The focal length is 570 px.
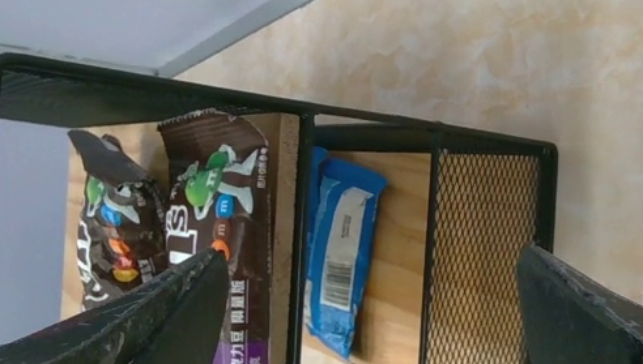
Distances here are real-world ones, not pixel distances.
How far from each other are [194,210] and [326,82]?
27.8cm

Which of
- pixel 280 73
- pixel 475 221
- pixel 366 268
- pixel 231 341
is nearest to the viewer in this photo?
pixel 231 341

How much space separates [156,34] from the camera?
653 millimetres

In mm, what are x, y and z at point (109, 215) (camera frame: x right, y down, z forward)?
(-76, 12, 214)

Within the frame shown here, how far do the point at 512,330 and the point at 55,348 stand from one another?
253mm

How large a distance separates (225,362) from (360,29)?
0.302 meters

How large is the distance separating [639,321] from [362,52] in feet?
1.166

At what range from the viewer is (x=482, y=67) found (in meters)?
0.328

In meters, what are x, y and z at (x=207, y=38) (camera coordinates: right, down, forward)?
(-0.126, -0.162, 0.652)

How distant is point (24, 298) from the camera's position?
0.722 metres

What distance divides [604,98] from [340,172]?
0.185 m

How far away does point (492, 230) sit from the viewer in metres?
0.289

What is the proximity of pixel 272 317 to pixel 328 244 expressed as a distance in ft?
0.630

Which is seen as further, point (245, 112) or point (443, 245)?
point (443, 245)

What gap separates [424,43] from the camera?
36.9 cm

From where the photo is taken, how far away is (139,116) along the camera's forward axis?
227mm

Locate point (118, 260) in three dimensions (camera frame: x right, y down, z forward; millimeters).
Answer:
(-77, 30, 225)

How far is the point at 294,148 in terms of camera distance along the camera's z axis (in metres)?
0.195

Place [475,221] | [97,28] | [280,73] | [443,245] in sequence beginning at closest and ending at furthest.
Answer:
[443,245]
[475,221]
[280,73]
[97,28]

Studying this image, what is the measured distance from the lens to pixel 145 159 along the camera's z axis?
0.762 ft

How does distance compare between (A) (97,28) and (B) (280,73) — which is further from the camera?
(A) (97,28)

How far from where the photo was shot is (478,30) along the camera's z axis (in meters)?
0.331

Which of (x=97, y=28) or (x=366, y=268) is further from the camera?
(x=97, y=28)
